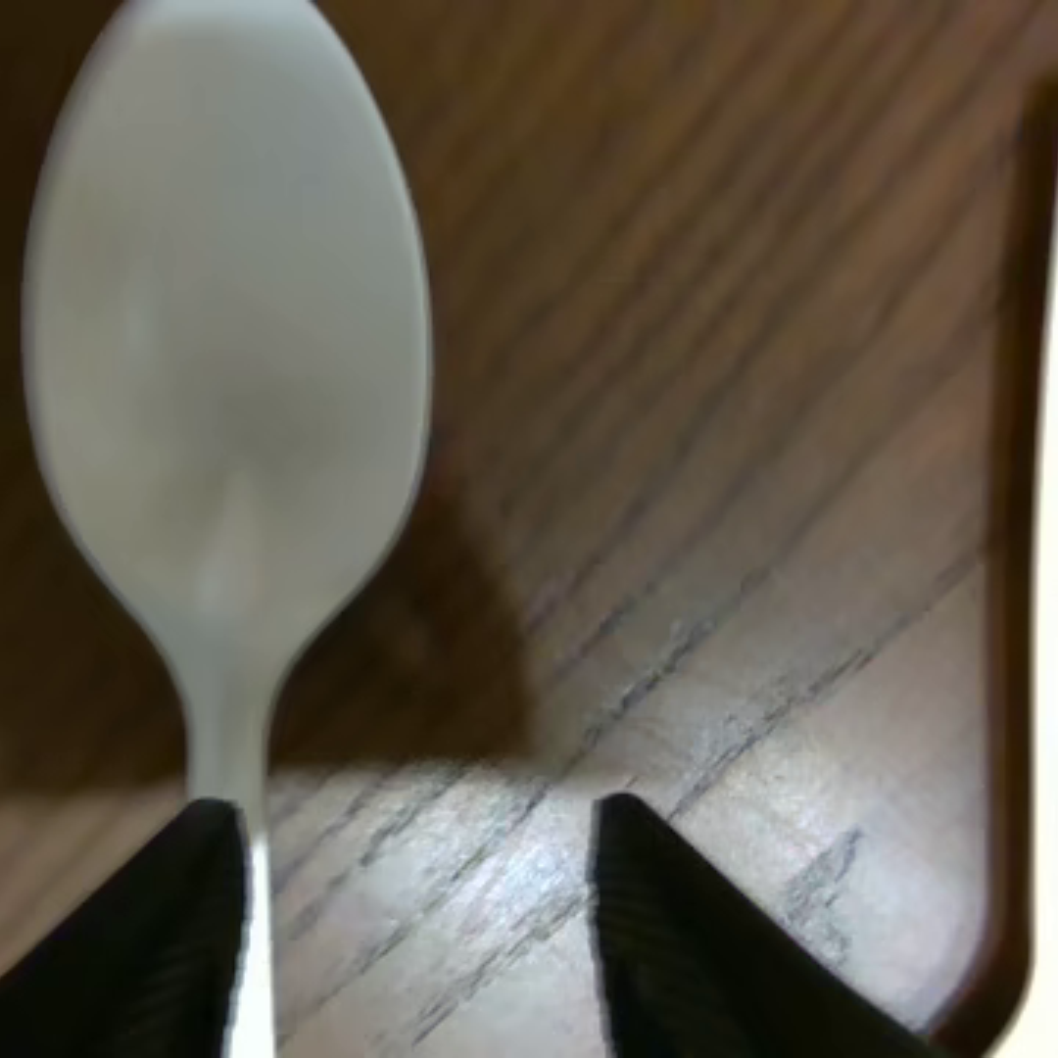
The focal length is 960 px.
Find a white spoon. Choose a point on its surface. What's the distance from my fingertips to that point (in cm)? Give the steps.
Where the fingertips would meet: pixel (400, 874), depth: about 9.5 cm
White spoon: pixel (230, 354), depth: about 10.2 cm
Forward = object depth - fingertip depth = 10.2 - 9.5 = 0.7 cm
Right of the fingertips: about -1.8 cm
Down from the fingertips: about -5.3 cm
Distance = sqrt(forward^2 + right^2 + down^2) = sqrt(0.7^2 + (-1.8)^2 + (-5.3)^2) = 5.6 cm
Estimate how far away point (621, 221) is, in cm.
9.9
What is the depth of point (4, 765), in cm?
11.1
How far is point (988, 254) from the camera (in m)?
0.099
